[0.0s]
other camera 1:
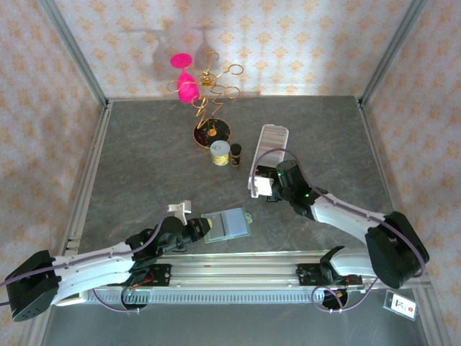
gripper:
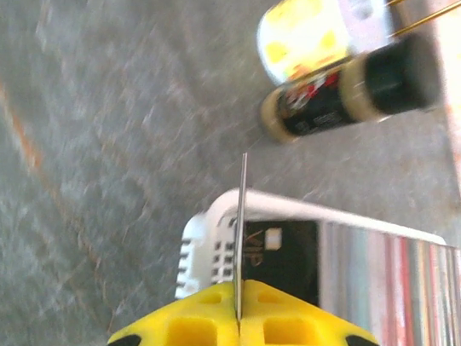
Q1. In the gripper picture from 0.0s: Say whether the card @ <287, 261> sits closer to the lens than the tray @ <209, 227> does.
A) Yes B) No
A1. B)

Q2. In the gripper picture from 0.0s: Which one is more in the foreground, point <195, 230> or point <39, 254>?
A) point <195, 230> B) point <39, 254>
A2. B)

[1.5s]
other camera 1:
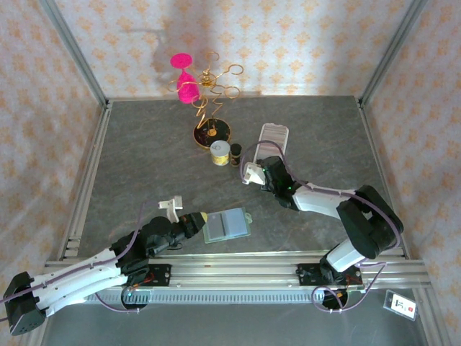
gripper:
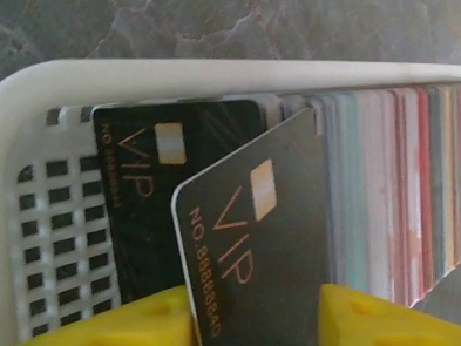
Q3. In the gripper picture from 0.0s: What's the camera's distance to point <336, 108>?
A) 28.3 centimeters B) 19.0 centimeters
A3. B)

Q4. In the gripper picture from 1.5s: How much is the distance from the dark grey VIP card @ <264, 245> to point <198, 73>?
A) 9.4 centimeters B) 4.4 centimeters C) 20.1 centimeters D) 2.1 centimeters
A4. B)

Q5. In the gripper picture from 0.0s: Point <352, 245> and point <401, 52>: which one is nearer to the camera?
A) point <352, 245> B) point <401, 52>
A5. B)

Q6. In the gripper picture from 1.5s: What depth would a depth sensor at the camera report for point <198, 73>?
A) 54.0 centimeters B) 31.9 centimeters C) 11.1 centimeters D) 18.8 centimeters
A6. C)

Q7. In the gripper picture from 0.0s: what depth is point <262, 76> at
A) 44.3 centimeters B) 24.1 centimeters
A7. B)

